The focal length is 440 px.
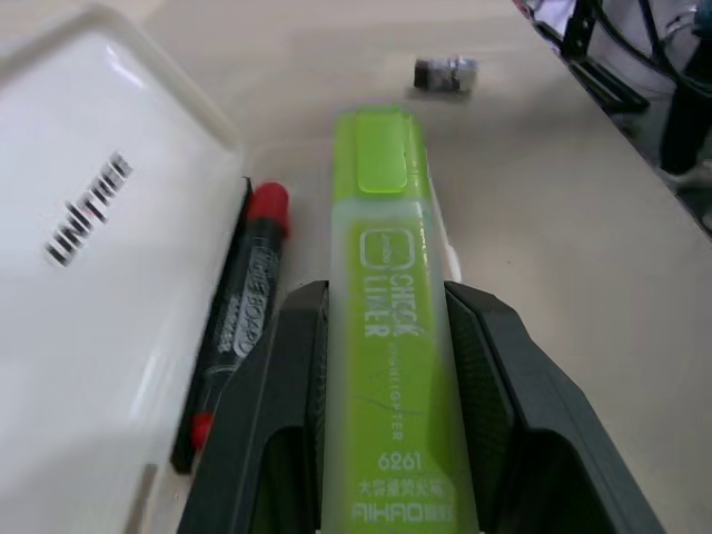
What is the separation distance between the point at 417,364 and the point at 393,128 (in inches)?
2.52

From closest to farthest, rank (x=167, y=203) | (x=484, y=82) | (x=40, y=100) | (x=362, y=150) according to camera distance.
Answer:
1. (x=362, y=150)
2. (x=40, y=100)
3. (x=167, y=203)
4. (x=484, y=82)

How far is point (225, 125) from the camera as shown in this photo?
0.725ft

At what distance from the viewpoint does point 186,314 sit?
15.0 cm

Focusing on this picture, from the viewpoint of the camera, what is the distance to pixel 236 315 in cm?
14.7

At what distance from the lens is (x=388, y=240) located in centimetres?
9.3

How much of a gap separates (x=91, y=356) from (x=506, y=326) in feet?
0.352

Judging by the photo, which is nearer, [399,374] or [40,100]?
[399,374]

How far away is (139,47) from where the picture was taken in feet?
0.611

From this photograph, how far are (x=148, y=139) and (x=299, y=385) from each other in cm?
14.9

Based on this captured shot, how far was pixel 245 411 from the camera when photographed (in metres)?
0.060

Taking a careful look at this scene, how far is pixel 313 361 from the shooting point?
0.070m

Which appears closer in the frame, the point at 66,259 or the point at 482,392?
the point at 482,392

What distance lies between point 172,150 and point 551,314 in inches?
6.49

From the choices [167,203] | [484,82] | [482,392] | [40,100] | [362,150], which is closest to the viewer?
[482,392]

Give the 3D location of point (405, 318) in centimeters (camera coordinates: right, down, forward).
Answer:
(1.0, 0.9, 8.3)

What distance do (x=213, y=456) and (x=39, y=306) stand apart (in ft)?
0.286

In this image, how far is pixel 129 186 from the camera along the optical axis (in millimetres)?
156

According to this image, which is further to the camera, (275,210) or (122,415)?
(275,210)

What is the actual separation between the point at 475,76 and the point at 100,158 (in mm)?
234

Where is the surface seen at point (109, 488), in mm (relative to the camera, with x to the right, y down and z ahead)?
(-59, 53, 105)

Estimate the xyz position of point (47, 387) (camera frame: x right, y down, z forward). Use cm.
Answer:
(-7.4, 2.9, 10.5)

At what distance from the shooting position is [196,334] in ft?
0.479
